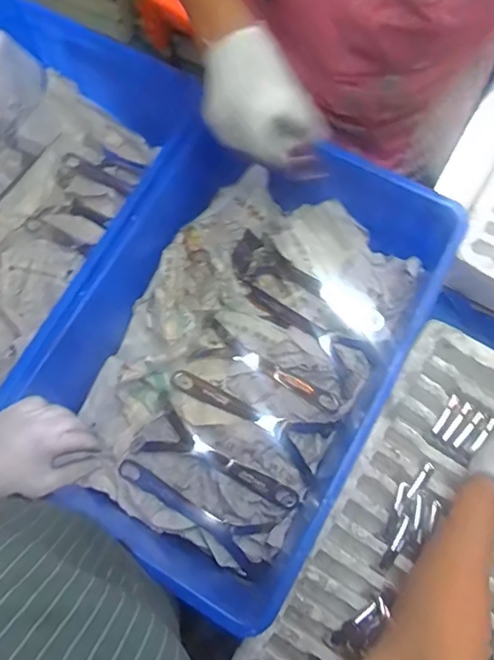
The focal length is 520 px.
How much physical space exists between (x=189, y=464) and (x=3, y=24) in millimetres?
662

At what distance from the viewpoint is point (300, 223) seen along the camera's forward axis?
74.5 centimetres

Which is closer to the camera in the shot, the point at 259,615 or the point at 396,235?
the point at 259,615

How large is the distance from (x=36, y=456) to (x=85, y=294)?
187 millimetres

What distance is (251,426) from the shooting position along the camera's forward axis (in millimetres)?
656

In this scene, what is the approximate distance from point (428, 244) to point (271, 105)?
29.9cm

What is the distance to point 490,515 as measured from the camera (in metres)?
0.493

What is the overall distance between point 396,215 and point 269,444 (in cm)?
33.0

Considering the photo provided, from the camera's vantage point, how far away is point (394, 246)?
28.13 inches

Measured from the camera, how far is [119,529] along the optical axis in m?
0.630

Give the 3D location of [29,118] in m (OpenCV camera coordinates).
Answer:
(-0.337, -0.327, 0.804)

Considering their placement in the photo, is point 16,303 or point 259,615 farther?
point 16,303

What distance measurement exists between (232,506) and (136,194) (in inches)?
15.48

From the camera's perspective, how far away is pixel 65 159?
2.704ft

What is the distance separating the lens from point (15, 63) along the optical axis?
29.76 inches

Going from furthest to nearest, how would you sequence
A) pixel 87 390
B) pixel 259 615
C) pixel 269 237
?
pixel 269 237
pixel 87 390
pixel 259 615

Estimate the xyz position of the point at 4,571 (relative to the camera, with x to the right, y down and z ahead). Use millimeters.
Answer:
(-140, 140, 300)

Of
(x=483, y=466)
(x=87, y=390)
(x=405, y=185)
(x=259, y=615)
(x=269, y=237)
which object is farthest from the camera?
(x=269, y=237)

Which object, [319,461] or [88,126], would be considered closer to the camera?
[319,461]

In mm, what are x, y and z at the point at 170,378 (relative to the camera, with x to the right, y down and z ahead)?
(-100, 63, 676)

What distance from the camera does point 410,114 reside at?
709 mm

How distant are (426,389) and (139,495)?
0.383m

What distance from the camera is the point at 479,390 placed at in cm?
68.2
